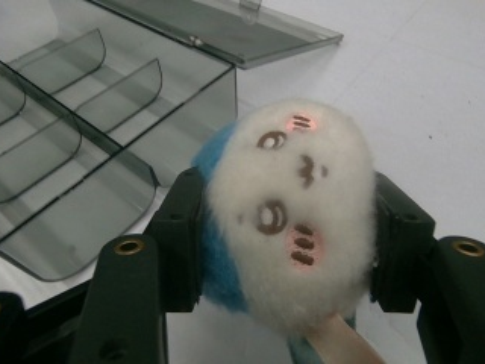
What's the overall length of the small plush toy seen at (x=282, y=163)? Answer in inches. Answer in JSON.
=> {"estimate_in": 2.4}
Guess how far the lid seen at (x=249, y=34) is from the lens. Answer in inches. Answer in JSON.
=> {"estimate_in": 10.2}
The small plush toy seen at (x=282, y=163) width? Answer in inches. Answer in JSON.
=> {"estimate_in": 1.7}
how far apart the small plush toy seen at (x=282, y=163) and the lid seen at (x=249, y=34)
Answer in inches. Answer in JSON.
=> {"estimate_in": 8.2}
